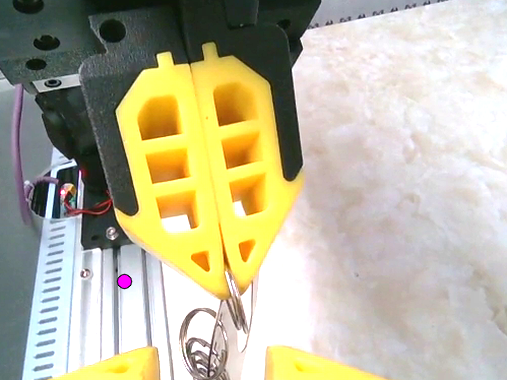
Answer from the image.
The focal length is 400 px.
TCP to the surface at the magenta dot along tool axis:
254 mm
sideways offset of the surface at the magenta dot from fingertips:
83 mm to the left
